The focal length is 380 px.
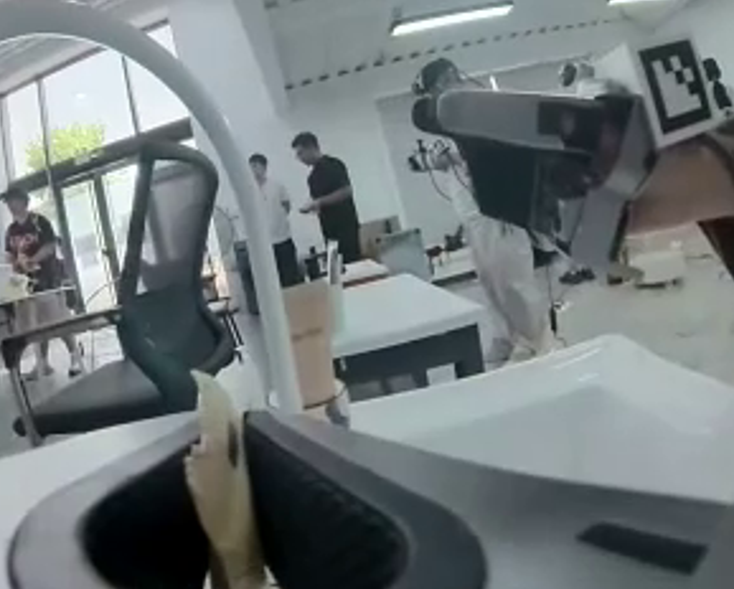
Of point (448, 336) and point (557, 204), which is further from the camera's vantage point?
point (448, 336)

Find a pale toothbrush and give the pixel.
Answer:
[247, 585]

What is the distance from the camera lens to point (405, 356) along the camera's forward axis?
2.955 ft

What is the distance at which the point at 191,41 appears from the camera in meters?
3.704

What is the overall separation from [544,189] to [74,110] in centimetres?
580.0

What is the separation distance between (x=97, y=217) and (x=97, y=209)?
105 mm

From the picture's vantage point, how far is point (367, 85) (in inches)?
162.01

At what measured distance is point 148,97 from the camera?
3892 millimetres

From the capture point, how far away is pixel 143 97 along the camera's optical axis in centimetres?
388.6

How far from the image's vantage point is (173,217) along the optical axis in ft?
2.616

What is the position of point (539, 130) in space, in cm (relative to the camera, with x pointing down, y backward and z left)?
(-8.8, -21.2, -10.2)

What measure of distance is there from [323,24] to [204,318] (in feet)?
9.859

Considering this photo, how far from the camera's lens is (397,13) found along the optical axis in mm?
3002

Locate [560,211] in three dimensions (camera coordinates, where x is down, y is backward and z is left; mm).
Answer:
(-48, -246, -124)

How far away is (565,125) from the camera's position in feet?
0.694

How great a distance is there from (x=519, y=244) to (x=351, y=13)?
95.84 inches
